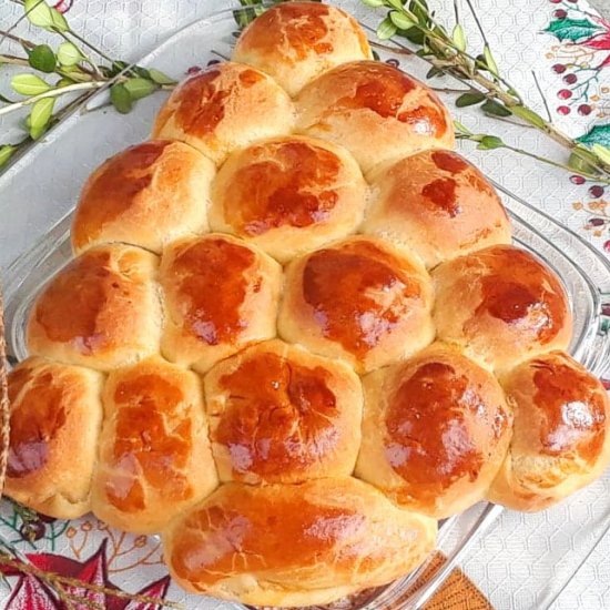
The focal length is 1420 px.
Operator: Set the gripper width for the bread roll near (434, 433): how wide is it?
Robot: 6.2 centimetres.
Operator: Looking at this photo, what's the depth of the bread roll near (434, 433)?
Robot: 60.1 centimetres.
